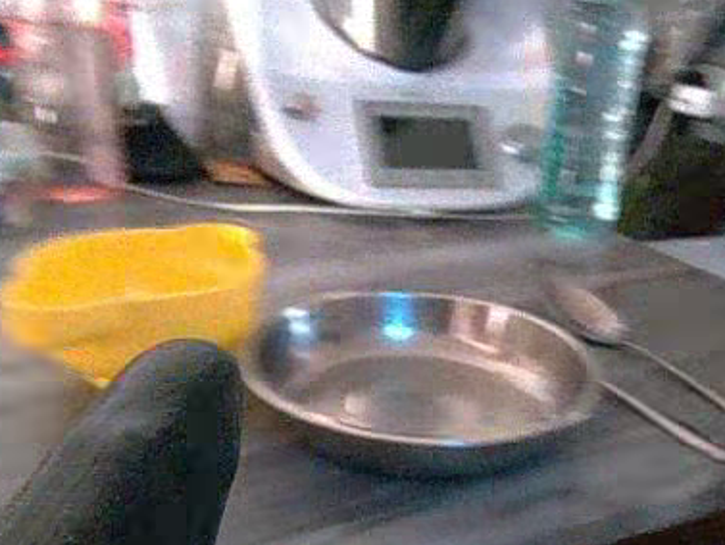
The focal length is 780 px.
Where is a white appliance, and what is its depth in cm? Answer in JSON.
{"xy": [358, 129], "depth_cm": 66.4}
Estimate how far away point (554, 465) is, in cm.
33.5
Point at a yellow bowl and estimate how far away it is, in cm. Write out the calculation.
Location: (93, 312)
Edge pixels: (2, 323), (260, 283)
Size in pixels = √((260 − 2)² + (323 − 283)²) = 261 px
Real size ≈ 10.5 cm
Distance = focal length × real size / size in pixels = 780 × 10.5 / 261 = 31.4 cm
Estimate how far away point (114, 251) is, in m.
0.382
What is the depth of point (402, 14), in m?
0.674
